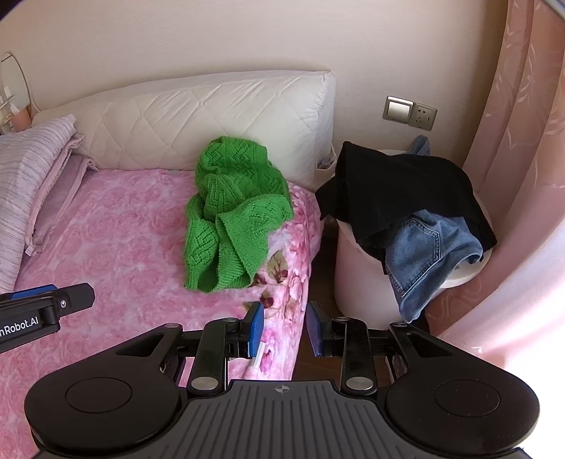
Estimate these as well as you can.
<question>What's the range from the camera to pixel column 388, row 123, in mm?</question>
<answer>714 mm</answer>
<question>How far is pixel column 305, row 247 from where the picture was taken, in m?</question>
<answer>0.717 m</answer>
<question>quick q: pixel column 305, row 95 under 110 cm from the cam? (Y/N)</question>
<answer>Y</answer>
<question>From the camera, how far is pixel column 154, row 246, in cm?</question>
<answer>64.6 cm</answer>
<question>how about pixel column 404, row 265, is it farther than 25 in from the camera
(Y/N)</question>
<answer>N</answer>
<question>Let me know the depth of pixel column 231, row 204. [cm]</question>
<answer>58.3 cm</answer>
